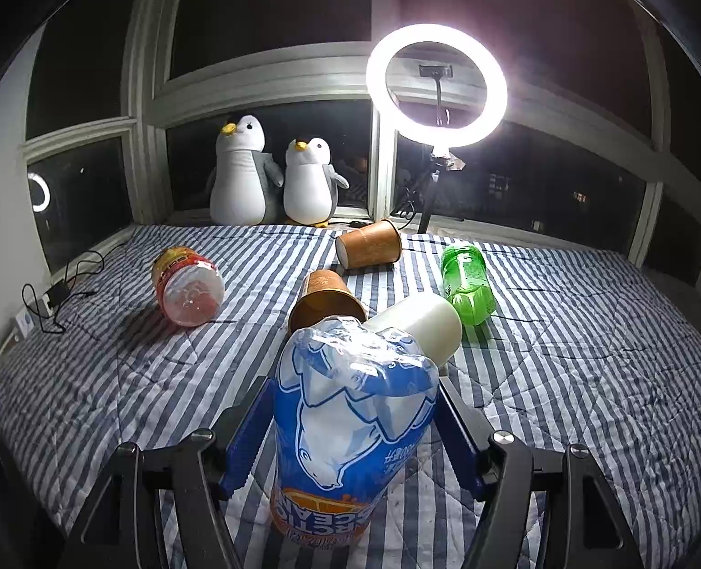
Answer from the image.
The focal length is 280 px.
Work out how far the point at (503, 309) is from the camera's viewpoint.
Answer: Roughly 35.3 cm
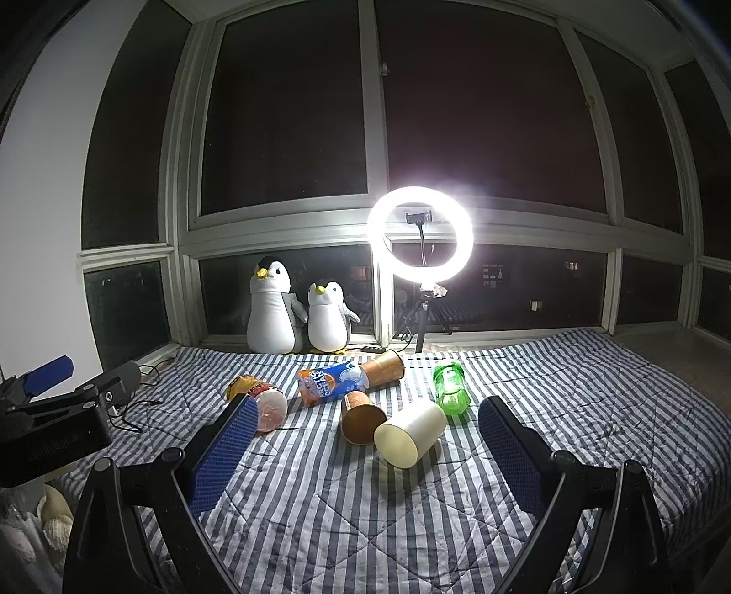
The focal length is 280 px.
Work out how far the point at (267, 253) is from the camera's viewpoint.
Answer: Roughly 89.2 cm
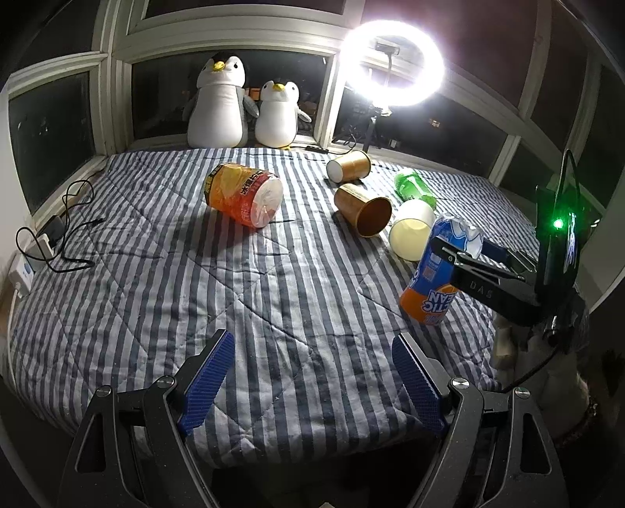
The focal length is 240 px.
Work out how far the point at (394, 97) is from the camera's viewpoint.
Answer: Roughly 53.4 cm
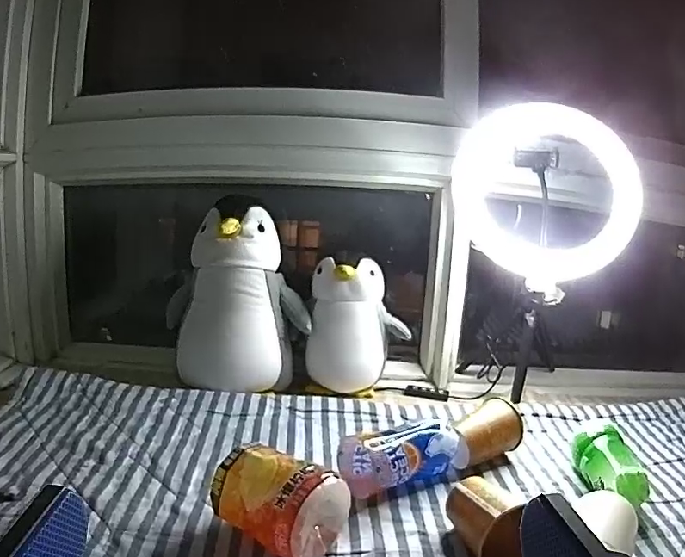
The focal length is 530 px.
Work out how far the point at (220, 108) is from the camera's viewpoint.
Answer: Roughly 78.9 cm
